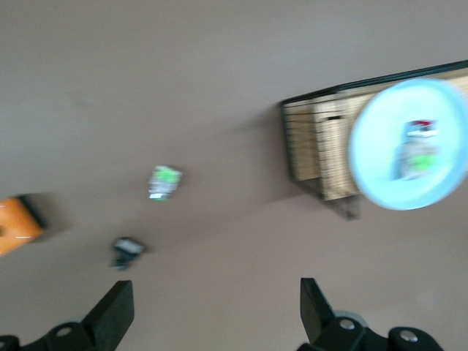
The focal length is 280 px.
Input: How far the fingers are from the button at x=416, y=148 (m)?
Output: approx 0.370m
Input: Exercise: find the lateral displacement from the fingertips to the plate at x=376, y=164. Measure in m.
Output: Something like 0.211m to the right.
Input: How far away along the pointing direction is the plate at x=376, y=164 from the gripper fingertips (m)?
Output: Something like 0.245m.
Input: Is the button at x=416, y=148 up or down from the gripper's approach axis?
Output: The gripper should go up.
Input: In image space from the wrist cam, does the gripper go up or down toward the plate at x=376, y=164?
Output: Go up.
